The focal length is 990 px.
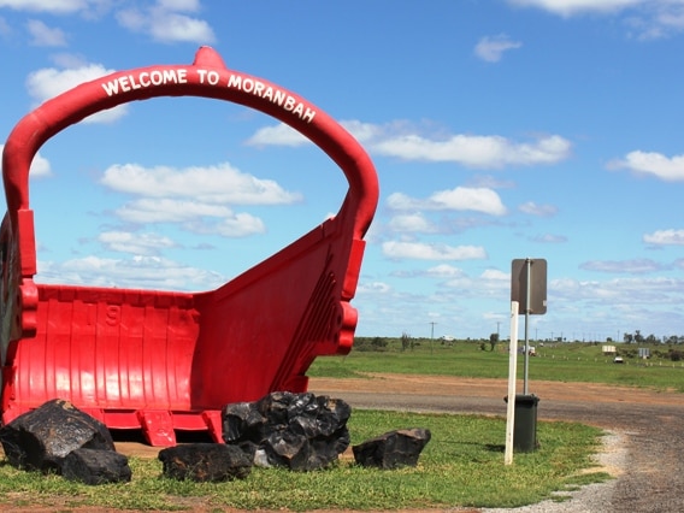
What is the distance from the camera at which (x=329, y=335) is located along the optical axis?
1214 cm

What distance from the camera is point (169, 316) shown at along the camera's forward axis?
50.6 ft

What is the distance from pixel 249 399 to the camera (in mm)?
14382

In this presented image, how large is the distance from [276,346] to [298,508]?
18.9 feet

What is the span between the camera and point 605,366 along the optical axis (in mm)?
68849

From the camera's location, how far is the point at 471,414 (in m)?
20.8

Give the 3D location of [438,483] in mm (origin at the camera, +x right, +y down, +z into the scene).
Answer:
(962, 2254, 9800)

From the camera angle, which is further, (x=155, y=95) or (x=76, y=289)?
(x=76, y=289)

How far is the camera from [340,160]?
472 inches

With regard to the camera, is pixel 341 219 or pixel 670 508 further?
pixel 341 219

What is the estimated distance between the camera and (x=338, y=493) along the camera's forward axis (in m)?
8.91

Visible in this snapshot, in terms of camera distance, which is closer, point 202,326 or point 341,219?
point 341,219

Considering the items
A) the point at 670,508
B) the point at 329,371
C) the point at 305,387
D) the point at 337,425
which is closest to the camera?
the point at 670,508

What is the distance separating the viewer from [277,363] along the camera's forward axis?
542 inches

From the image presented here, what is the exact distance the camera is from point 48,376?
1435 cm

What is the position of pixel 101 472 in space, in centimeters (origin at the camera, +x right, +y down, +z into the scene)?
(-220, 198, 905)

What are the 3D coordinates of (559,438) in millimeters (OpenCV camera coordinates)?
(3430, 2879, 15569)

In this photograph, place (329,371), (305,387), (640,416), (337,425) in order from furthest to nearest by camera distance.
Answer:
(329,371) → (640,416) → (305,387) → (337,425)

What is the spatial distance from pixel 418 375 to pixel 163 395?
27.2m

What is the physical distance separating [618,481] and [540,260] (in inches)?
150

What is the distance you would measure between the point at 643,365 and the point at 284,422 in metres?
70.2

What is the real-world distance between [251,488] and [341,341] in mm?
2968

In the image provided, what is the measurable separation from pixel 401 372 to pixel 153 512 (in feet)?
116
